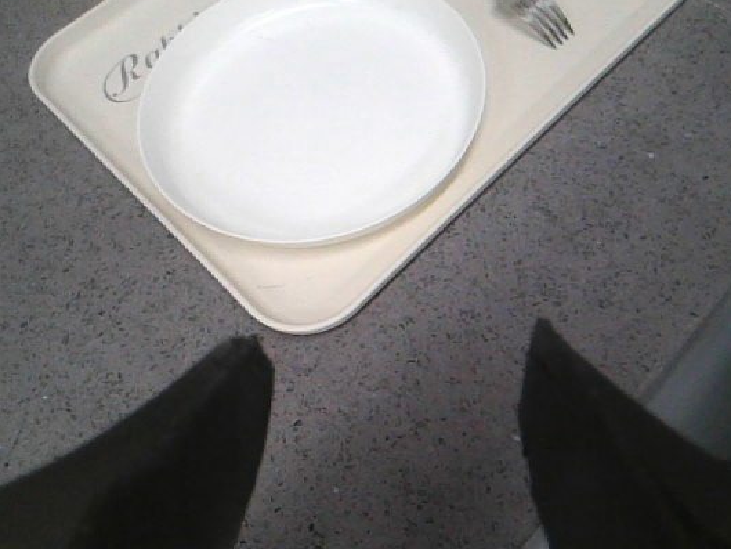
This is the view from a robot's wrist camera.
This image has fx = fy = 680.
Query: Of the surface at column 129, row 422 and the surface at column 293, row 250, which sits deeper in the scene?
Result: The surface at column 293, row 250
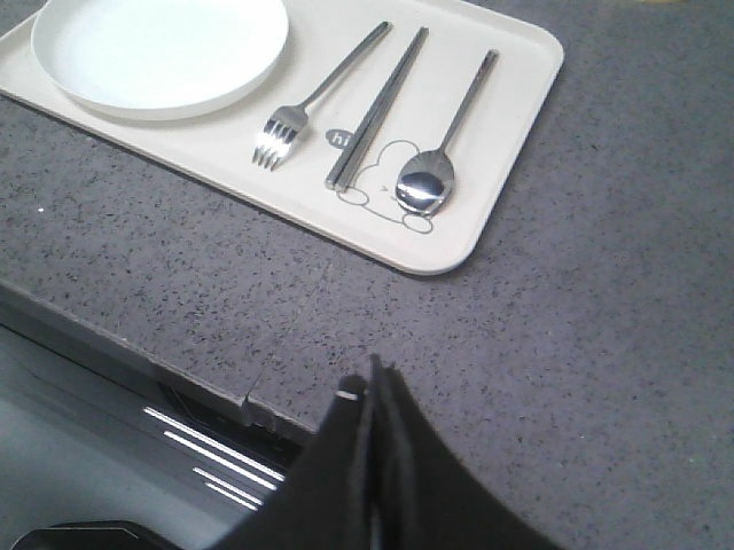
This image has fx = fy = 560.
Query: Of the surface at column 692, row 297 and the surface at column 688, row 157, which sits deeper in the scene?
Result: The surface at column 688, row 157
